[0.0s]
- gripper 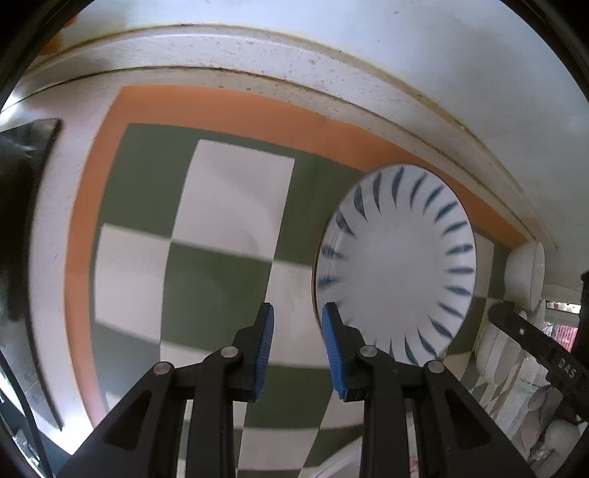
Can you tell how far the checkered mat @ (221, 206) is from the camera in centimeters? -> about 15.0 cm
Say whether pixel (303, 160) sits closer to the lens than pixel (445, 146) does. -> yes
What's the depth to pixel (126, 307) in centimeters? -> about 13.3 cm
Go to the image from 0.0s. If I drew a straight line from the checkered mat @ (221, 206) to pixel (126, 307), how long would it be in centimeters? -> about 10.9 cm
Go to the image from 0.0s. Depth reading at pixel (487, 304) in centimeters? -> about 23.1 cm
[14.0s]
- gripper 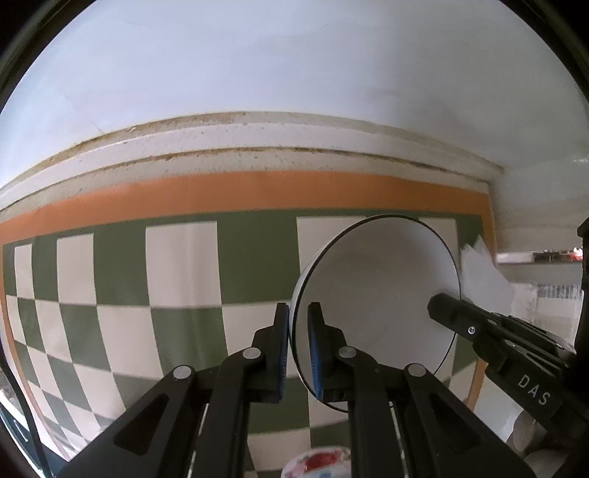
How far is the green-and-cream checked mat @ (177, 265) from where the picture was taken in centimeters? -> about 18.6 cm
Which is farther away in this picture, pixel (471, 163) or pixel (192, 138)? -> pixel (471, 163)
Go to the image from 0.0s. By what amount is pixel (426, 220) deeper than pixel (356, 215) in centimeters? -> about 2.8 cm
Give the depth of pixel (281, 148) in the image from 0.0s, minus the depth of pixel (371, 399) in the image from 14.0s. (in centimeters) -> 10.7 cm
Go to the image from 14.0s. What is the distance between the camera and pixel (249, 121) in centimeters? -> about 17.6 cm
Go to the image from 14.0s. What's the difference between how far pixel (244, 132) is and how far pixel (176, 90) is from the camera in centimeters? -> about 6.5 cm
